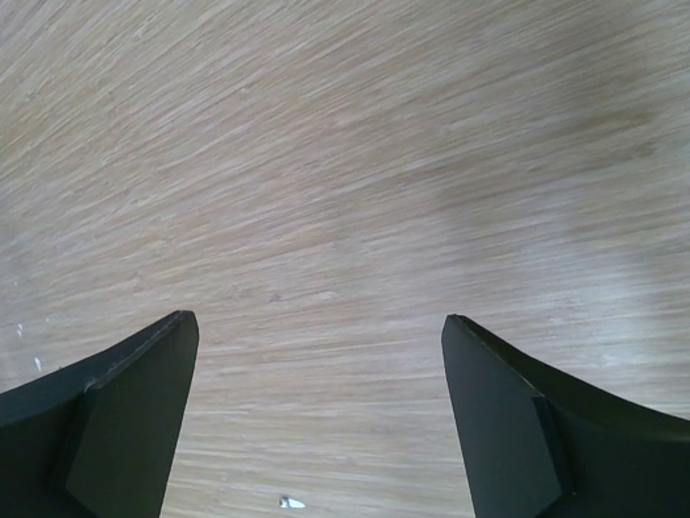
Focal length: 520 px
The image puts pixel (275, 230) at a depth of 0.313 m.
Relative to the camera, pixel (33, 128) sits at a depth of 0.430 m.
The camera is separated from pixel (532, 70) by 0.217 m.
From where the picture was taken, pixel (497, 28) is about 0.220 m away.
Seen from the camera, pixel (469, 202) lies at a depth of 0.245 m.
From pixel (33, 128) to pixel (275, 230) it is 0.271 m.
